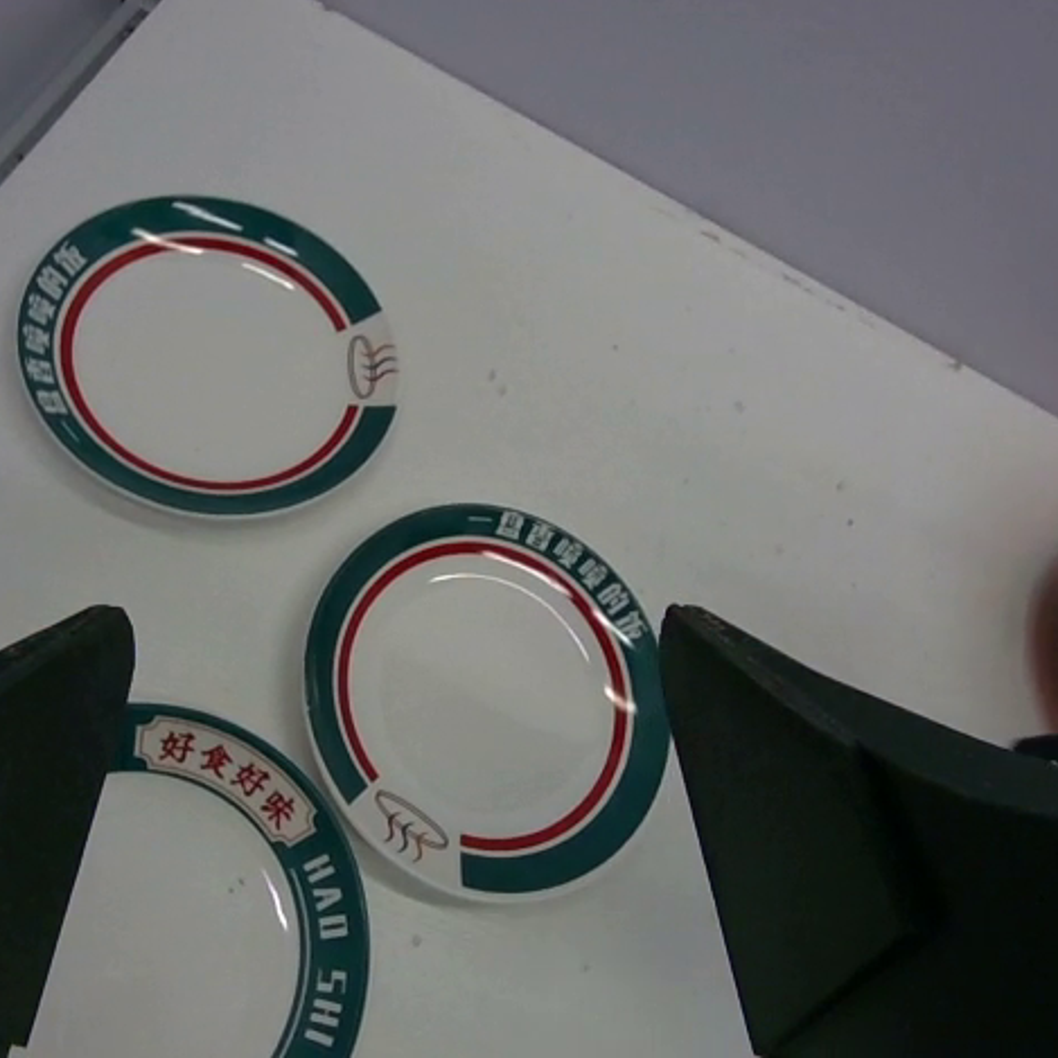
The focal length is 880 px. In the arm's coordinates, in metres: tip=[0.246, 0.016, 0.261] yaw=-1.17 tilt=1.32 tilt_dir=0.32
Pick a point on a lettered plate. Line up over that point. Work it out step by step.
Lettered plate: pixel (213, 939)
Where the gripper would land: (223, 810)
Error right in the picture ≈ 0.001 m
Error up in the picture ≈ -0.051 m
Picture right, in the arm's axes = (cos(yaw), sin(yaw)) = (cos(-1.17), sin(-1.17)) = (0.390, -0.921)
Picture up, in the arm's axes = (-sin(yaw), cos(yaw)) = (0.921, 0.390)
Move = error right × picture right + error up × picture up = 0.001 × (0.390, -0.921) + (-0.051) × (0.921, 0.390) = (-0.047, -0.021) m
Goal = tip + move = (0.246, 0.016) + (-0.047, -0.021) = (0.199, -0.005) m
Distance to move = √((-0.047)² + (-0.021)²) = 0.051 m
Lined up to begin with (within 0.02 m)? 0.051 ≥ 0.02, so no
